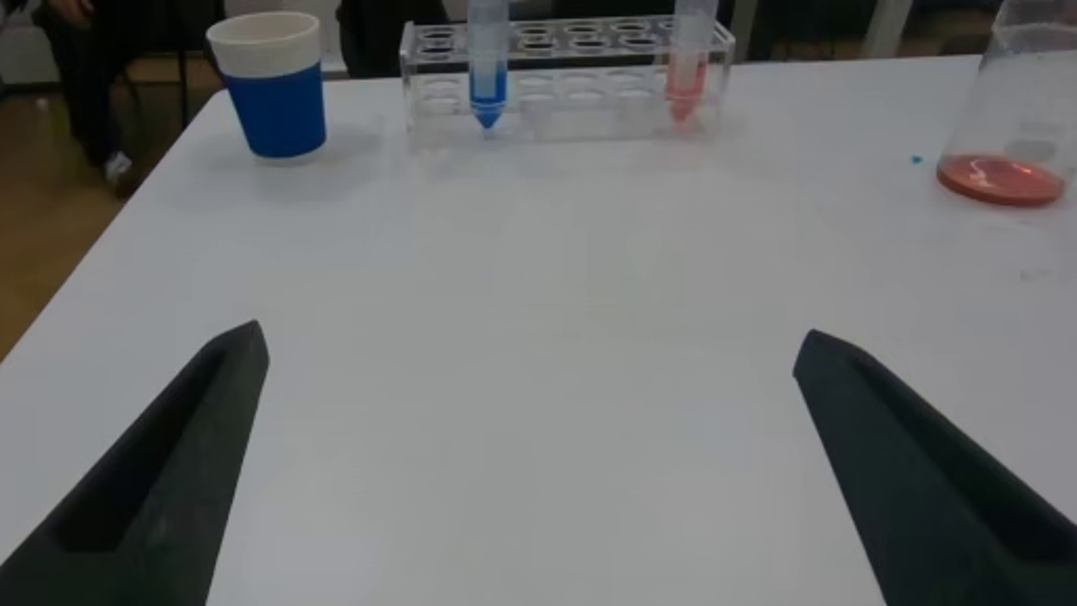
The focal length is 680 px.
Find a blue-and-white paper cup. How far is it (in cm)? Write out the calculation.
Pixel: (262, 42)
Opposite edges: (226, 87), (320, 84)
Size in the image = sqrt((320 - 226)^2 + (87 - 84)^2) = 94 px
Real size: about 6.4 cm
Depth = focal length * real size / size in the image = 680 * 6.4 / 94 = 46.3 cm
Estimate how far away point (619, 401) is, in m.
0.31
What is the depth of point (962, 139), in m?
0.42
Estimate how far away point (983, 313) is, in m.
0.35
